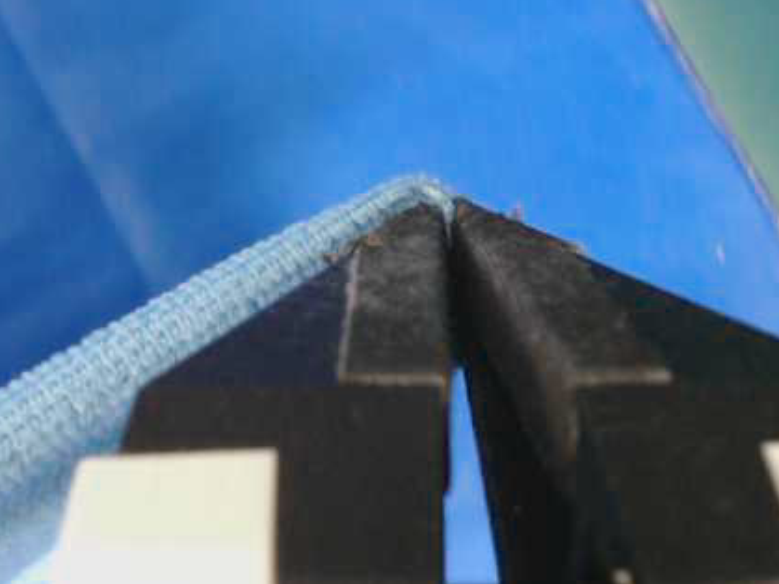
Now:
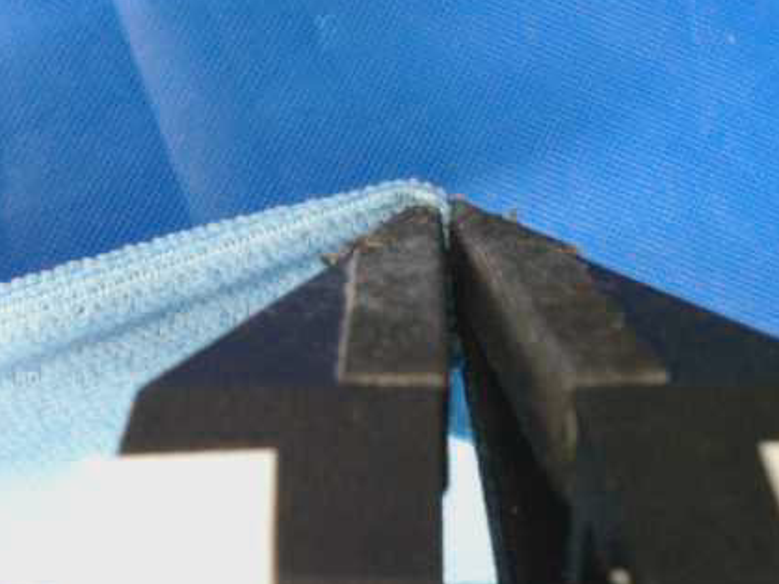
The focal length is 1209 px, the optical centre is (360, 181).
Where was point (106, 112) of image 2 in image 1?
out of view
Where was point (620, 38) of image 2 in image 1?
out of view
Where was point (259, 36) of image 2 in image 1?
out of view
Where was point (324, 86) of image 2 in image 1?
out of view
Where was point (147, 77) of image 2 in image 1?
out of view
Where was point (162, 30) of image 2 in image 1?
out of view
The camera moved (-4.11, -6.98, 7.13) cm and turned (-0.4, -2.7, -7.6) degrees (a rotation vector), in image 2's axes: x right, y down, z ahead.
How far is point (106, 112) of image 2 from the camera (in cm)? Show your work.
In image 1: out of view, so can't triangulate
Depth by eye ≈ 25.0 cm
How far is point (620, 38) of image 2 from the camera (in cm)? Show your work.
In image 1: out of view, so can't triangulate
Depth by eye ≈ 27.7 cm
